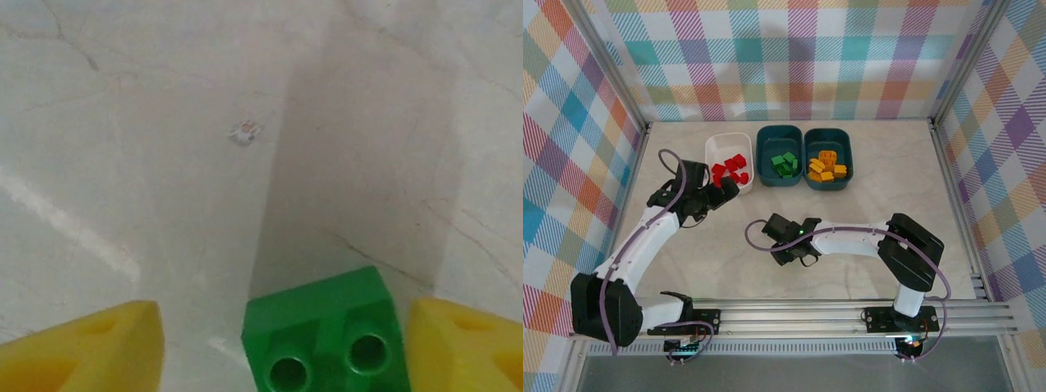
**How much lateral travel brings the tool tip in line with the green brick at (326, 367) (centimetres)? Format: JSON Positive means right.**
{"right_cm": 0.9}

**How much up-down offset separates the green brick at (326, 367) from the TCP's approach line in the tool frame (centimetres)? Format: JSON Use signs: + is down.**
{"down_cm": 1.3}

